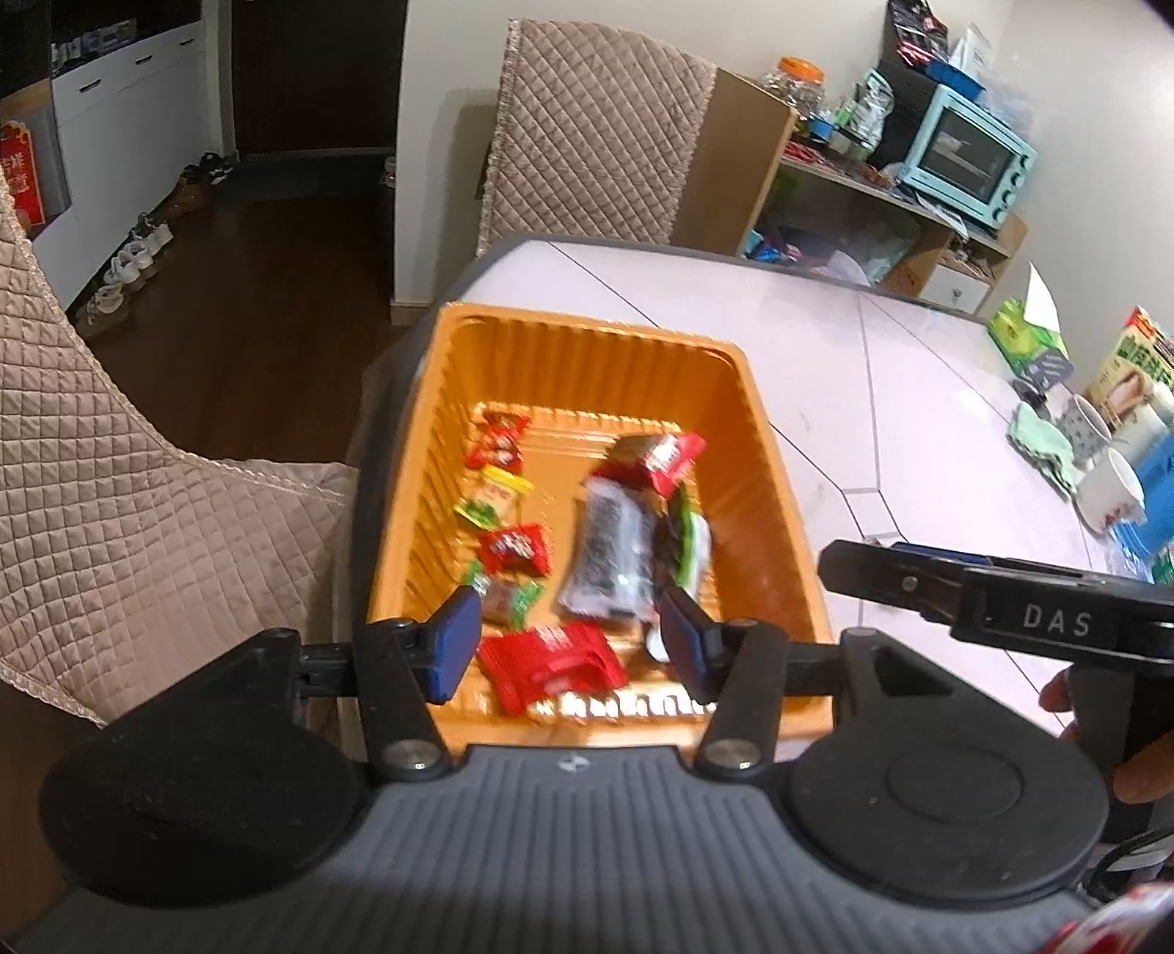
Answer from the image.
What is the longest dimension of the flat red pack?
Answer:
2.5 inches.
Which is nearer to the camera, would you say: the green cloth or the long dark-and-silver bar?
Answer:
The long dark-and-silver bar.
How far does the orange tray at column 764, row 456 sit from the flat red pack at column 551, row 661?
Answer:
6.8 inches.
